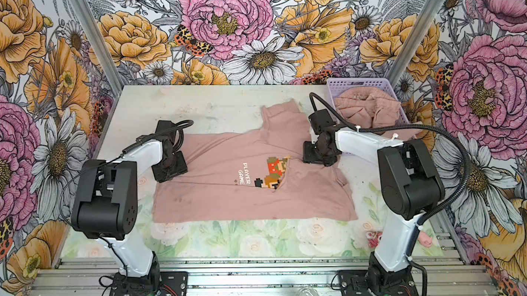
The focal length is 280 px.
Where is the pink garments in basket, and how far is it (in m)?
(364, 106), 1.074 m
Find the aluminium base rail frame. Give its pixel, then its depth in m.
(447, 284), 0.774 m
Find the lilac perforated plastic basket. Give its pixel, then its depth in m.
(335, 85), 1.180 m
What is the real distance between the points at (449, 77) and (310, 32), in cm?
48.4
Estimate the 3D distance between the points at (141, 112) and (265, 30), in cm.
59.3
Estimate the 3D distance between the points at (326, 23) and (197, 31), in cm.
48.0
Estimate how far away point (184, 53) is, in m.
1.141
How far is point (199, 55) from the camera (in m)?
1.146
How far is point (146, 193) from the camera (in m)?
0.923
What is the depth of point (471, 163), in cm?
83.5
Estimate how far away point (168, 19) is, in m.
1.028
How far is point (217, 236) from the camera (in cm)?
84.0
